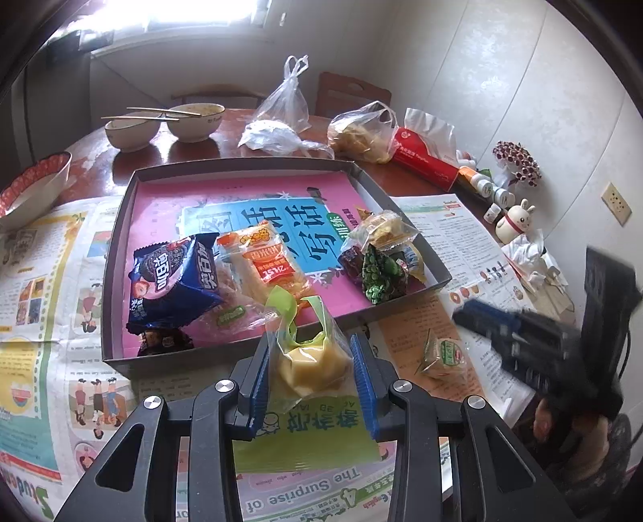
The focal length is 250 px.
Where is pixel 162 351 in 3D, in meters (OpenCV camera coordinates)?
(-0.100, 0.050, 0.133)

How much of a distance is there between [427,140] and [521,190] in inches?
17.47

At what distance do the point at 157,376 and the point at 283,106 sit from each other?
0.504 meters

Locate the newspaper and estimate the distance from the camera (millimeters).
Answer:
(426, 225), 366 millimeters

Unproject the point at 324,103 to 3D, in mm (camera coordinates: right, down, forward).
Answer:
(38, -824, 985)

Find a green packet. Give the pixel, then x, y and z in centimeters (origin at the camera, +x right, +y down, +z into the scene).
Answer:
[380,273], at (4.8, -0.1, 18.4)

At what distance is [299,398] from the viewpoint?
9.6cm

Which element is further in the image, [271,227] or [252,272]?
[271,227]

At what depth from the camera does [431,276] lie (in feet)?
0.820

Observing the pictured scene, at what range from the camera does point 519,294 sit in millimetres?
331

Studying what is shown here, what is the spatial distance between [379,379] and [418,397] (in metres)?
0.017

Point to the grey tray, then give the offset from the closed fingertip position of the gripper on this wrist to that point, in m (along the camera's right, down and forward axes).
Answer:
(121, 241), offset (-0.173, -0.065, 0.038)

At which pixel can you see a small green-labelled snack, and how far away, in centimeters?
(442, 355), 18.7 centimeters

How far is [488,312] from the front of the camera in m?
0.173

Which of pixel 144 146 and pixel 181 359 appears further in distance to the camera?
pixel 144 146

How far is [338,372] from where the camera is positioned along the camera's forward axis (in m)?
0.102

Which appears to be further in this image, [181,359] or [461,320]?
[461,320]

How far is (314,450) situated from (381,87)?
153.3cm

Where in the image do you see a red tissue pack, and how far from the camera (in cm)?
(426, 161), 47.2 cm

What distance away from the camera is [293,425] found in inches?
3.89

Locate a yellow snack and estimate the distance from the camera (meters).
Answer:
(312, 361), 0.096 meters

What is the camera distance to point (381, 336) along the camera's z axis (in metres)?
0.212

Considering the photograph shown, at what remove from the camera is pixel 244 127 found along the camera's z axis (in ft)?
1.495
